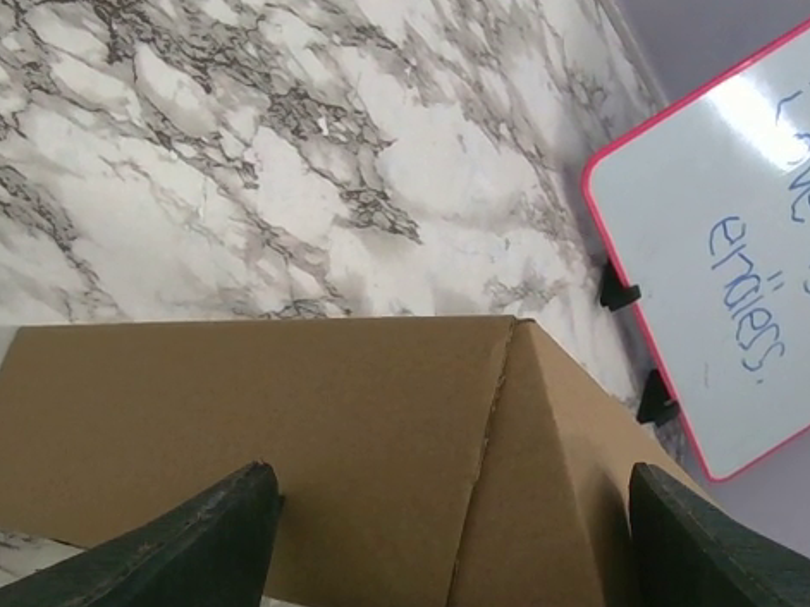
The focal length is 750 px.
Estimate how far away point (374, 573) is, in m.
0.134
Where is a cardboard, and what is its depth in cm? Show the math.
Location: (449, 447)
Edges: (295, 602), (362, 319)
Span in the image = sqrt((362 - 295)**2 + (602 - 319)**2) = 291 px
True span ~ 5.8 cm
Depth = focal length * true span / span in the image = 750 * 5.8 / 291 = 14.9 cm
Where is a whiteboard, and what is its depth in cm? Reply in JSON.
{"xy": [754, 195], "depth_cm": 63.7}
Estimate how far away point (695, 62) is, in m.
0.800
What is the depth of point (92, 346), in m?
0.208
